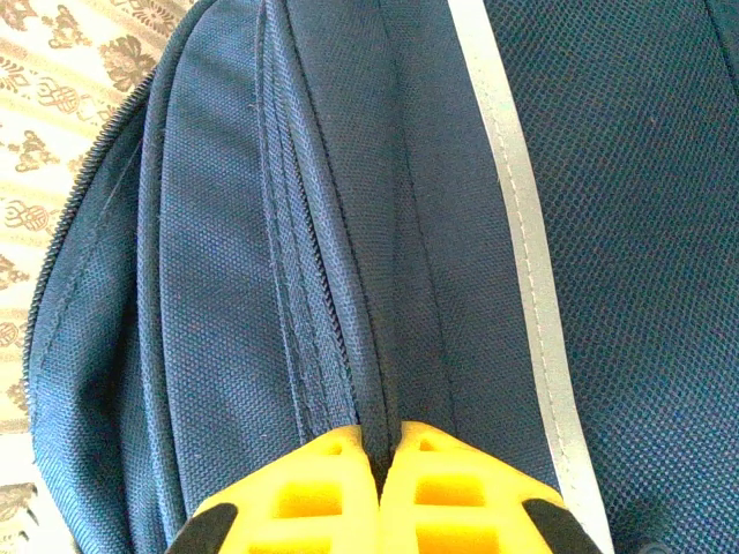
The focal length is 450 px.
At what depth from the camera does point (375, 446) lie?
79mm

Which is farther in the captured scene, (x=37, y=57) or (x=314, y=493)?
(x=37, y=57)

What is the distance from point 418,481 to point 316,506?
1.7 centimetres

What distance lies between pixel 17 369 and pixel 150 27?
454 mm

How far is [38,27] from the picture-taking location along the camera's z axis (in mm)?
476

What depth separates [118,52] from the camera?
1.783 ft

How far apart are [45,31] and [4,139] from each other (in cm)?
12.5

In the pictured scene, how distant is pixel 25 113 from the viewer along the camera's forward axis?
1.592ft

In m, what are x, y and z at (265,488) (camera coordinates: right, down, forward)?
(-0.016, 0.032, 0.067)

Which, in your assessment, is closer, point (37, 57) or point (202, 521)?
point (202, 521)

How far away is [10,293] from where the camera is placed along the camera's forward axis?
0.513 metres

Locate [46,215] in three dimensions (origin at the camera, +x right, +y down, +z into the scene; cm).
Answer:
(-38.3, -7.2, 52.3)

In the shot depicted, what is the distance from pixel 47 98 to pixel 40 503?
0.491 meters

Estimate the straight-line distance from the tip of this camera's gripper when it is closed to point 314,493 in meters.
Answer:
0.024

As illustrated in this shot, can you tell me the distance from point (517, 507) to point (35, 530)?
72.8 cm

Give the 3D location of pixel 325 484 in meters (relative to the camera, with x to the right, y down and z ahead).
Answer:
(-0.008, 0.033, 0.071)

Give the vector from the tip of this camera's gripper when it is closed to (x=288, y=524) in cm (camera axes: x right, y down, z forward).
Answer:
(-1.2, -0.3, -3.5)

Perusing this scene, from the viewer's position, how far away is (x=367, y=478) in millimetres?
69

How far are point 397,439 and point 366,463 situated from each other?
0.035 feet

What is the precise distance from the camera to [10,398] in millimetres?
536

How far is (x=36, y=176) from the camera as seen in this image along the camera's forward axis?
1.660ft

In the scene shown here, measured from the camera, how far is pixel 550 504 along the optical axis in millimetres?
61

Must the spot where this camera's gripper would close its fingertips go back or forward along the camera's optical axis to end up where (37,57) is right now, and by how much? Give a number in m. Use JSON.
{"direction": "forward", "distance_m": 0.389}
